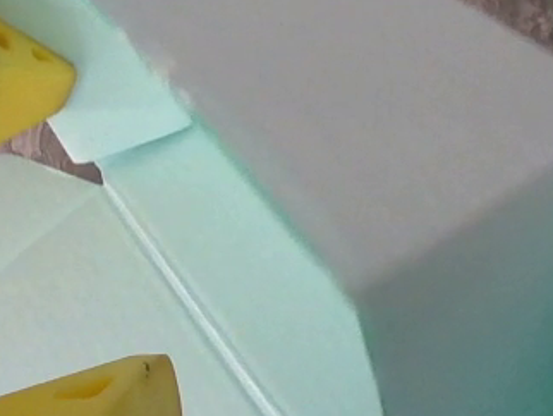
distance from camera to pixel (x=93, y=208) (centimetres) ... 22.5
pixel (x=528, y=375) z-depth (centimetres) ... 7.3
camera depth of pixel (x=186, y=275) (centimetres) ... 20.6
